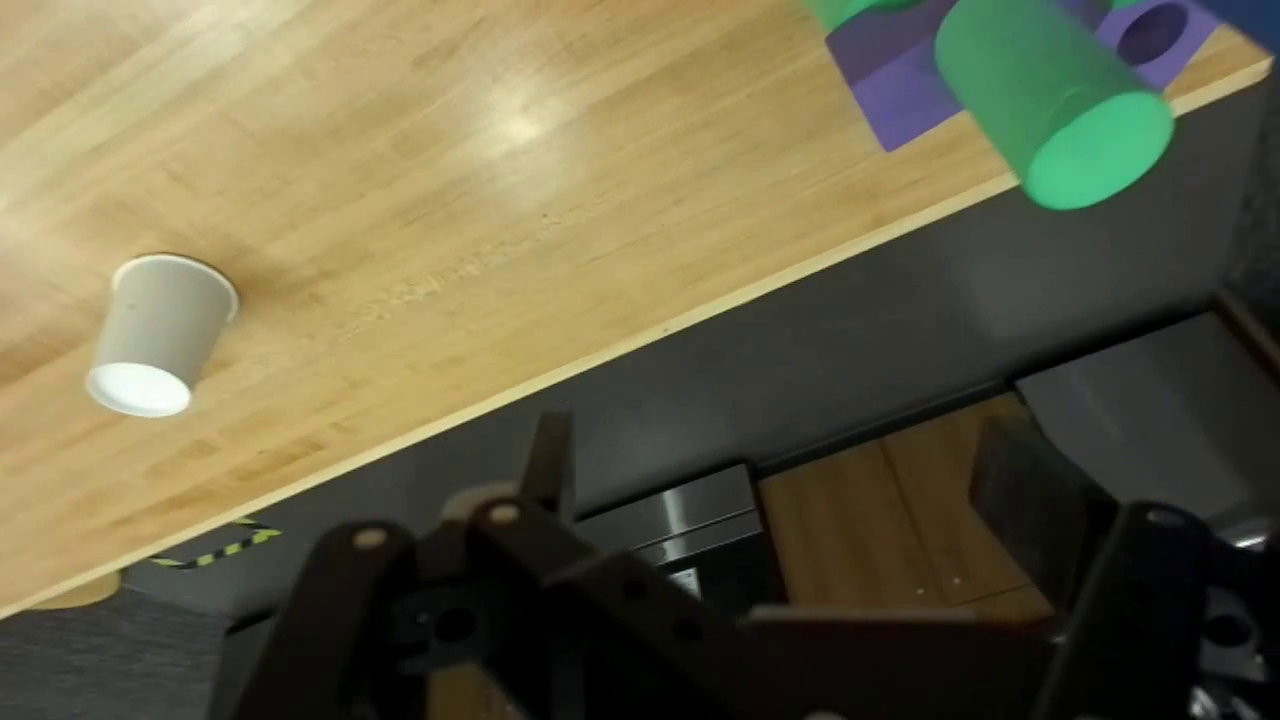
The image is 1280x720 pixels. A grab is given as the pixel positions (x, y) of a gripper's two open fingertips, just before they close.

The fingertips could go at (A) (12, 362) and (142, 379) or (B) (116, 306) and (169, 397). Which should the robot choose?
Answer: B

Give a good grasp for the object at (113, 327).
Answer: [[82, 329], [221, 370]]

